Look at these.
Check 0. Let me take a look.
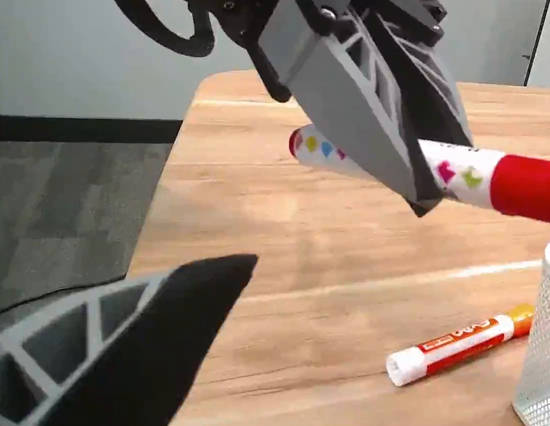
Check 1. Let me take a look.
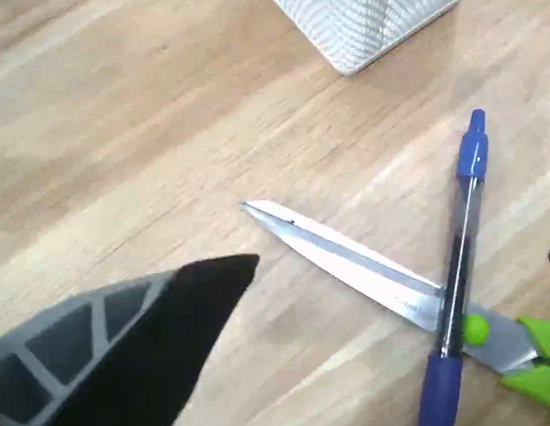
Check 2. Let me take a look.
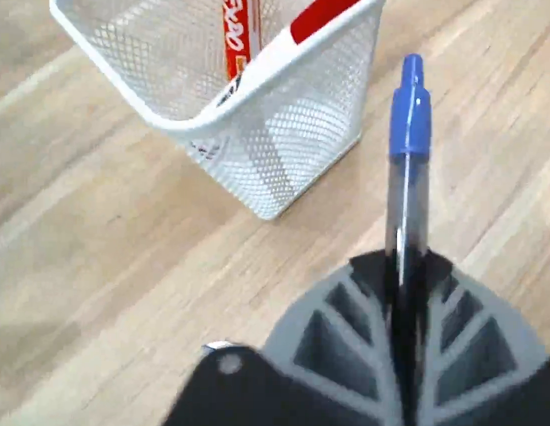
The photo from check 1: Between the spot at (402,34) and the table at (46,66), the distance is 6.0 in.
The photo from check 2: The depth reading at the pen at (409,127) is 4.5 in.
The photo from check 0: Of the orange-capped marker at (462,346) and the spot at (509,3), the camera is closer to the orange-capped marker at (462,346).
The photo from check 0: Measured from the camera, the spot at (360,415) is 10.8 in away.
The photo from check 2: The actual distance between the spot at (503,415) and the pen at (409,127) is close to 2.8 in.
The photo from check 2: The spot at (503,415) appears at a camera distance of 2.5 in.
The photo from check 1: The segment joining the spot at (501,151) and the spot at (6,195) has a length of 7.6 in.
